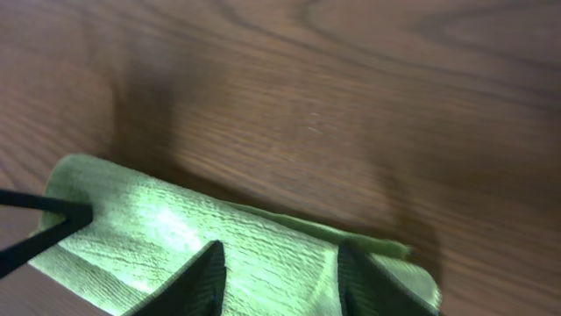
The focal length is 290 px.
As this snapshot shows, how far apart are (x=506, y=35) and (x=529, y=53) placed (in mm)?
19

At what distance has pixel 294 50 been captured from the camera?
24.3 cm

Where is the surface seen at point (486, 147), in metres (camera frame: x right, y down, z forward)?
(0.138, -0.006, 0.187)

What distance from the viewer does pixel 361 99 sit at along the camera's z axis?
0.712 feet

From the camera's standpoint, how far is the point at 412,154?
19.8 cm

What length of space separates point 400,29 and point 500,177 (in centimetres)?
13.1

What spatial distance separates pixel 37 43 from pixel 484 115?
46.2 centimetres

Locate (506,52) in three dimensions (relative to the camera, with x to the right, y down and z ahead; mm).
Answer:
(161, -74, 199)

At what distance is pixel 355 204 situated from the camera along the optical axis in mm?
199

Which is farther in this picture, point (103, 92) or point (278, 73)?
point (103, 92)

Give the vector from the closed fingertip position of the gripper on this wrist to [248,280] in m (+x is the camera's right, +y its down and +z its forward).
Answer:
(-0.019, 0.045, 0.089)

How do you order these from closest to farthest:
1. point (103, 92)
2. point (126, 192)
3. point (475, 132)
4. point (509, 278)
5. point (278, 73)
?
point (509, 278), point (475, 132), point (126, 192), point (278, 73), point (103, 92)

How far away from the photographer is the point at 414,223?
0.186 m

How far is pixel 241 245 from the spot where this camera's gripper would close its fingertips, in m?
0.097

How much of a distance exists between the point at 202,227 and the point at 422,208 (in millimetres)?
148

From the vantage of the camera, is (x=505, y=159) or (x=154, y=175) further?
(x=154, y=175)

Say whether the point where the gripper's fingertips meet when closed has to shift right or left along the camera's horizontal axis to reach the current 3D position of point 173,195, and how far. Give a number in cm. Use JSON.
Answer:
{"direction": "left", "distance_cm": 7.5}

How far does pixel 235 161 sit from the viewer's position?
0.757ft

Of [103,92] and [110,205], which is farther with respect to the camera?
[103,92]

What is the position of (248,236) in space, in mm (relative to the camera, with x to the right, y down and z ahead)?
(-19, 52, 186)

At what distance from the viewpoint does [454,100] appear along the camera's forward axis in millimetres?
199

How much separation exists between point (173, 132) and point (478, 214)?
0.788 ft

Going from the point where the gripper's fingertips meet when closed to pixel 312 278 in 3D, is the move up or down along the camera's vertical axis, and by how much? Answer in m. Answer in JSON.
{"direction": "down", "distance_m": 0.039}

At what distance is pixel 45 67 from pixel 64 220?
0.216 m

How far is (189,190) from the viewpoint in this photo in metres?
0.210

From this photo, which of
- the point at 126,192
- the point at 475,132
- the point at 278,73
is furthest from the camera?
the point at 278,73

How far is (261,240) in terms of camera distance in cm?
18.3
